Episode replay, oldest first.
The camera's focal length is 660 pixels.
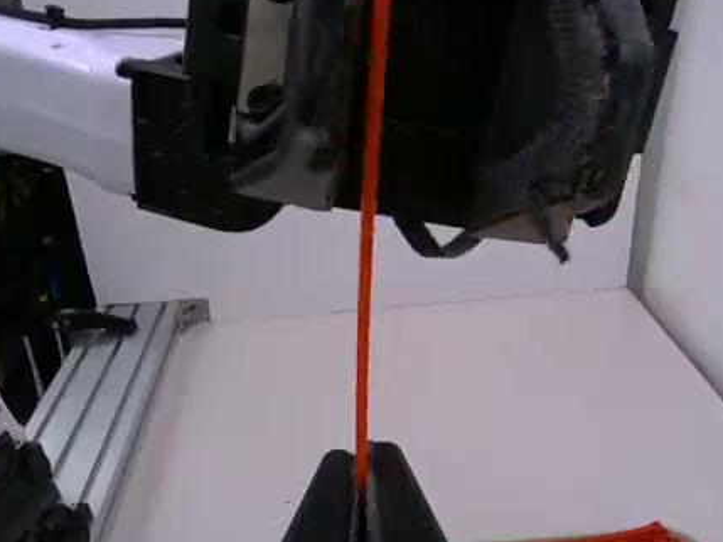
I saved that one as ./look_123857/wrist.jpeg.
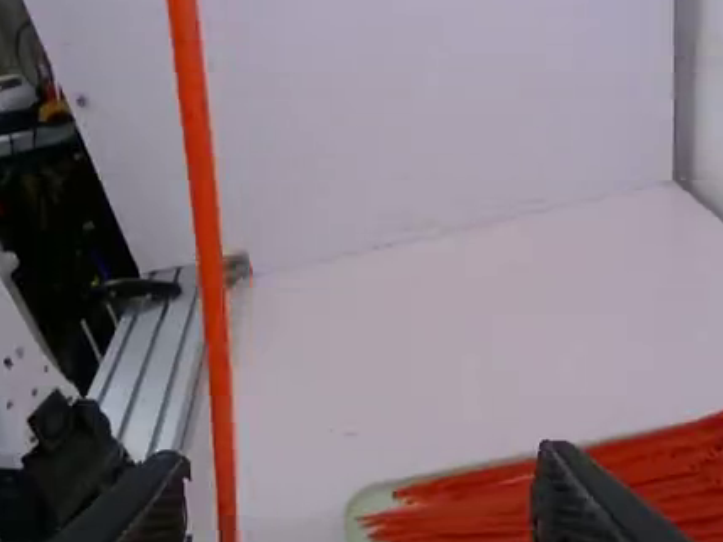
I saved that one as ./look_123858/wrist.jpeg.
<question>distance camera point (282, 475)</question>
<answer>626 mm.</answer>
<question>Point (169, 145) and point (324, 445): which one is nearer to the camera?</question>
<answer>Point (324, 445).</answer>
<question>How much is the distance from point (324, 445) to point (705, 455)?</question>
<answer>332 mm.</answer>
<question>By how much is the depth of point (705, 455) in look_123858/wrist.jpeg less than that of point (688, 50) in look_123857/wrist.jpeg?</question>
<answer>265 mm.</answer>
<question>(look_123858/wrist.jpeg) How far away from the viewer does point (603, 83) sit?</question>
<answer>850 mm.</answer>
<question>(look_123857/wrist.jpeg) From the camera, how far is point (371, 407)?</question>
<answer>773 mm.</answer>
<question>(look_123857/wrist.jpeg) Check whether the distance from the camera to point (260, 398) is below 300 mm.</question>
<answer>No.</answer>
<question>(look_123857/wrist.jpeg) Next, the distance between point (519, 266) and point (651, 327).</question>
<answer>191 mm.</answer>
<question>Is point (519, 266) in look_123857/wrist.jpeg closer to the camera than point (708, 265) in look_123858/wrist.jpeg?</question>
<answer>No.</answer>
